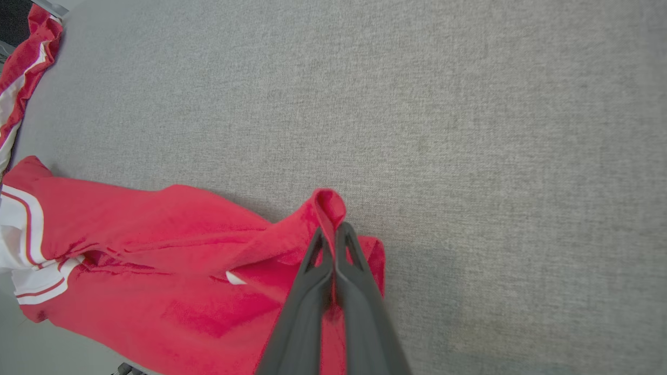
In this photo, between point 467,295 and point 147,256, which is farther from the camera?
point 147,256

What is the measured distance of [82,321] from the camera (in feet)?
0.634

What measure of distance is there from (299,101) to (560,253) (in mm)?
159

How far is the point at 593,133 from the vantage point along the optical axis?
117mm

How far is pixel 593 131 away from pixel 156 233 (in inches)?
9.77

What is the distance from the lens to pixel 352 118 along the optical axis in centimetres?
15.9

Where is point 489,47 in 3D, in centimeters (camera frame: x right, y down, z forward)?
(8.1, -7.2, 14.2)

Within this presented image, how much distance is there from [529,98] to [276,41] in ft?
0.532

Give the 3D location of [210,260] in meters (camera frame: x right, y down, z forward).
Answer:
(-0.074, 0.044, 0.155)

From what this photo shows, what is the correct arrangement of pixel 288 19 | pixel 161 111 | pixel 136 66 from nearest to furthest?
pixel 288 19 → pixel 161 111 → pixel 136 66

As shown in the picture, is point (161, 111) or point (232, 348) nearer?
point (232, 348)

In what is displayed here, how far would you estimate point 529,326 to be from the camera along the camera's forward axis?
10.9 cm

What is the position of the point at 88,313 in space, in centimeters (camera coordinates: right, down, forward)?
(-19.1, 9.8, 19.1)

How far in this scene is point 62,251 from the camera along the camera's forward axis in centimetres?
19.8

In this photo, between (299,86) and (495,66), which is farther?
(299,86)

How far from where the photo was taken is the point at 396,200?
5.46 inches

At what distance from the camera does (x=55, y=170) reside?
10.87 inches

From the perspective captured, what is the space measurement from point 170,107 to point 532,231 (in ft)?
0.852

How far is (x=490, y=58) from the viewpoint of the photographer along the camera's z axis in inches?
5.52

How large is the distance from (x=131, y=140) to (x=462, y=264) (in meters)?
0.272

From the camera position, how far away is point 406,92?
15.1cm

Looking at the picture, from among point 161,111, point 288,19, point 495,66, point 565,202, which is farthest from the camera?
point 161,111

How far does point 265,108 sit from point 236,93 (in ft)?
0.105
